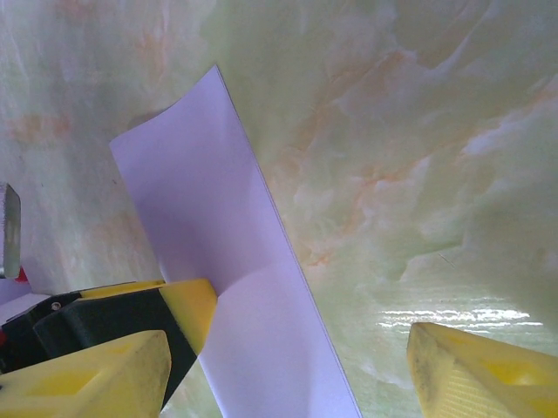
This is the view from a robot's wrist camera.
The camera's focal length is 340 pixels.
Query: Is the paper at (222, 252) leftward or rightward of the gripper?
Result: left
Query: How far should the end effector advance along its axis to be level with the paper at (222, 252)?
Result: 3.5 in
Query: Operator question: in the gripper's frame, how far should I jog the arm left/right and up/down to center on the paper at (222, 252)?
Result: 1.3 in left / 1.1 in down
